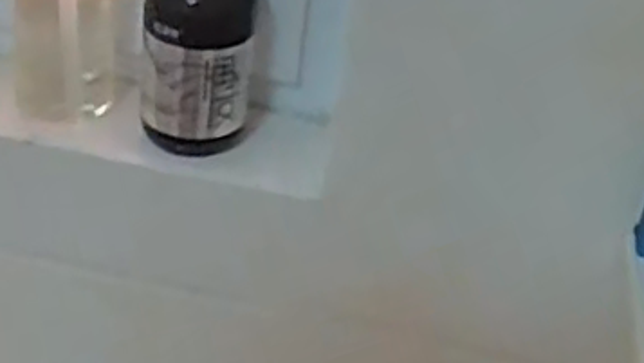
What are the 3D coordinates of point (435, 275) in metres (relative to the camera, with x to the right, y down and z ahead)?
(0.078, 0.064, 0.751)

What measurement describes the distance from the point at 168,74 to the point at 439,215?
204 mm

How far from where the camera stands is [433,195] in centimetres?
71.8

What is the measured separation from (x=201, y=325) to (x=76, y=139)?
192 millimetres

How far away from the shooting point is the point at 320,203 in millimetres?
725

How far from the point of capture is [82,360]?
0.910m

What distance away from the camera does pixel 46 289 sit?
817 millimetres

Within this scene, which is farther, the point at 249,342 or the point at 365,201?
the point at 249,342

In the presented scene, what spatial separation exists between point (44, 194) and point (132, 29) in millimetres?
130

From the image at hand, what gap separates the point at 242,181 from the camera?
0.727 metres

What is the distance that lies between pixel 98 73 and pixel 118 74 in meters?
0.015

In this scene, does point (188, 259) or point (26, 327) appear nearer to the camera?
point (188, 259)

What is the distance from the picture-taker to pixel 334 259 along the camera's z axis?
0.764 metres

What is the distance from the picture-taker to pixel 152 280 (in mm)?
790

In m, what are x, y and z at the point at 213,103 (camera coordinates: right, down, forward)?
(-0.069, -0.050, 0.684)

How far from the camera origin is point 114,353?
0.889 m

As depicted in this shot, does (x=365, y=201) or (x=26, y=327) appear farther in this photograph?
(x=26, y=327)

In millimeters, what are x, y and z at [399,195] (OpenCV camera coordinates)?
(51, 9, 716)

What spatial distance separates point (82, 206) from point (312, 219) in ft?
0.533

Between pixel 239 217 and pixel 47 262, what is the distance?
15.8 cm

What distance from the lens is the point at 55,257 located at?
0.785m
